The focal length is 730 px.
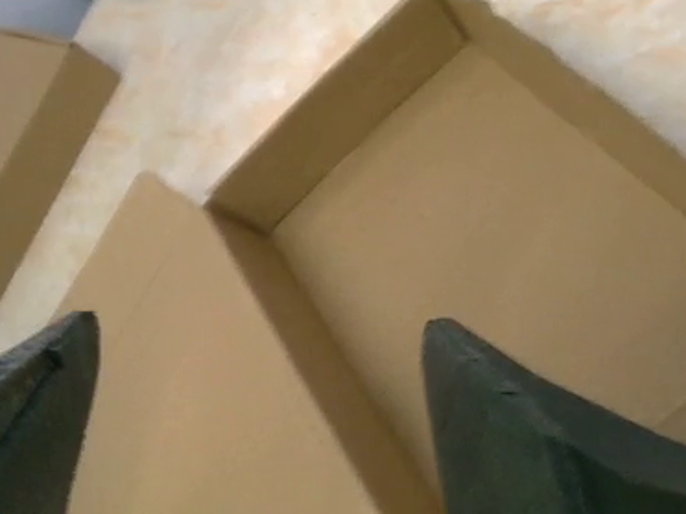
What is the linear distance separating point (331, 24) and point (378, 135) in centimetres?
11.7

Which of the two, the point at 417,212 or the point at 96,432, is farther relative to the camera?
the point at 96,432

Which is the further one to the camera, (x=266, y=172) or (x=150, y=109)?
(x=150, y=109)

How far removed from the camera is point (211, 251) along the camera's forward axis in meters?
0.420

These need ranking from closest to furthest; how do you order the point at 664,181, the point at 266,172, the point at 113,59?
the point at 664,181 → the point at 266,172 → the point at 113,59

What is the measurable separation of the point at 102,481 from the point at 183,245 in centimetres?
16.4

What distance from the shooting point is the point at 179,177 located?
557mm

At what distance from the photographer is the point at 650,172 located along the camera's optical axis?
34.7 cm

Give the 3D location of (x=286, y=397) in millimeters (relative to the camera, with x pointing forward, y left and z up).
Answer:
(358, 28, -69)

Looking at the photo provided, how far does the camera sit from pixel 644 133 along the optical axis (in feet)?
1.044

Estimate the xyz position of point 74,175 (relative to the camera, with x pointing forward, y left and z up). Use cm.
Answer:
(63.9, 24.5, 7.4)

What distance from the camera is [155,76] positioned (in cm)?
62.9

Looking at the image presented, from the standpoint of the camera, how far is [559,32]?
0.425m

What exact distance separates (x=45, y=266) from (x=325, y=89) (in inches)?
12.99

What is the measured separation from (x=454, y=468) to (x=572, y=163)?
0.292 metres

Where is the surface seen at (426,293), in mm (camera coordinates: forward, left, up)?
(406, -45, -20)

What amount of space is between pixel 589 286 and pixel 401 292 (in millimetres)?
101

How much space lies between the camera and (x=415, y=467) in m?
0.368

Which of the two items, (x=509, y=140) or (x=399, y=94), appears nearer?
(x=509, y=140)

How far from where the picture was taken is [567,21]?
1.398 ft

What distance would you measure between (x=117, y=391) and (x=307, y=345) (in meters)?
0.150

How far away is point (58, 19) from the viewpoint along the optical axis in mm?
788

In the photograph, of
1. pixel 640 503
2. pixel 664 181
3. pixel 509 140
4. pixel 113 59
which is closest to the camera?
pixel 640 503
